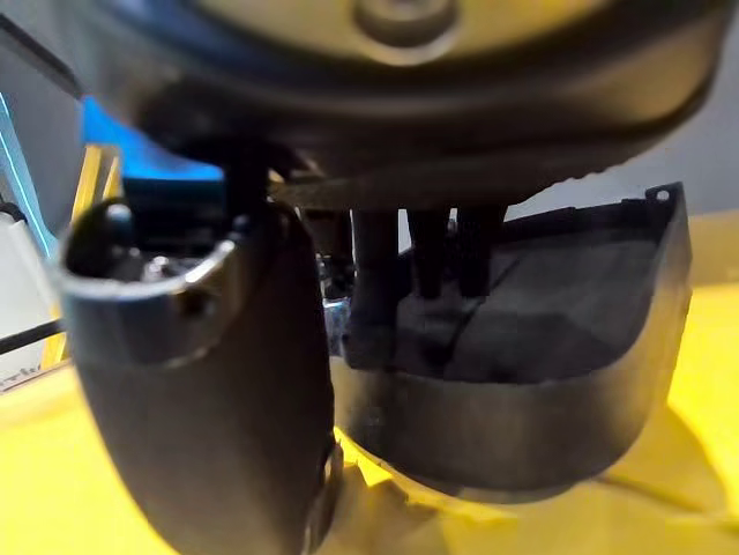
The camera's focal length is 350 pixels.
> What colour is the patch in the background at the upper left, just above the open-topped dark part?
The patch is bright blue.
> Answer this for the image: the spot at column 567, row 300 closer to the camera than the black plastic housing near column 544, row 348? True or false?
false
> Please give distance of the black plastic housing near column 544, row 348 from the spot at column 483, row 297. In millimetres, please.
about 31 millimetres
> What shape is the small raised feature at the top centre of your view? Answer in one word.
Round
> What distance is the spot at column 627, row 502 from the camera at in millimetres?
about 101 millimetres
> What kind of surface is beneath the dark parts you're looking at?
A bright yellow surface
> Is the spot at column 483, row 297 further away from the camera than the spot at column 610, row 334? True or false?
true
